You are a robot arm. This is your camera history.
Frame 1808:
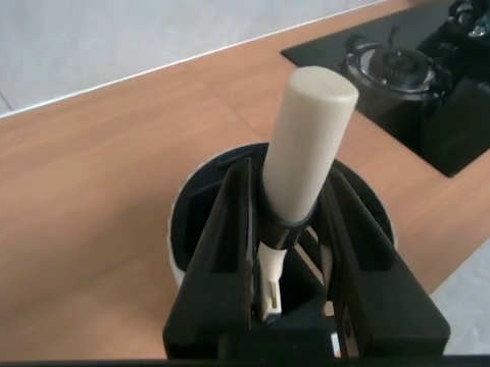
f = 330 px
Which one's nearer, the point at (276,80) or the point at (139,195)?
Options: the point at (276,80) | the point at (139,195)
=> the point at (139,195)
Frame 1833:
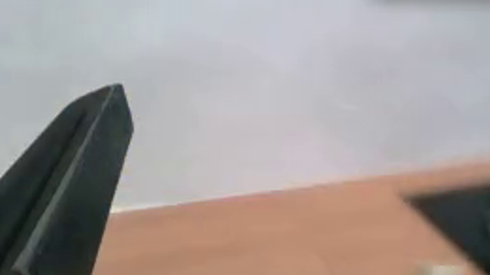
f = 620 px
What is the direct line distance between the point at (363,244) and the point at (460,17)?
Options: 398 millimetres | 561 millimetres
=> 398 millimetres
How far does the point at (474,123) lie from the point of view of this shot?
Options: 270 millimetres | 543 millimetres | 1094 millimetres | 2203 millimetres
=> 1094 millimetres
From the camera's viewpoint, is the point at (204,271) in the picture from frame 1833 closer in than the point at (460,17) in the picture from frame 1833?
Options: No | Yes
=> Yes
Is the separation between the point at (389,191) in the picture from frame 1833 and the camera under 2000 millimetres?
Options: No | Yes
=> Yes
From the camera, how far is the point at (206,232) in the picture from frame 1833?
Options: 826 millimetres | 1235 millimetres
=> 826 millimetres
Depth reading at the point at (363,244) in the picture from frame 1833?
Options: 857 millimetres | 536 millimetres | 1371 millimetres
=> 857 millimetres
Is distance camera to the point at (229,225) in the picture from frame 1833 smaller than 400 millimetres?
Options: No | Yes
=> No
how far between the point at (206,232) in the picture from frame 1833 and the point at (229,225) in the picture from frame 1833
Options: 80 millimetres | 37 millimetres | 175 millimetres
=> 37 millimetres
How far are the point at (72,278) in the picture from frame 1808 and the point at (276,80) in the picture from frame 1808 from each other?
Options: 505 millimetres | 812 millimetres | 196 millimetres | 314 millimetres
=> 505 millimetres
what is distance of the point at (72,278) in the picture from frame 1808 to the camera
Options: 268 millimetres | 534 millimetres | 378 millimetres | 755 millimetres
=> 378 millimetres
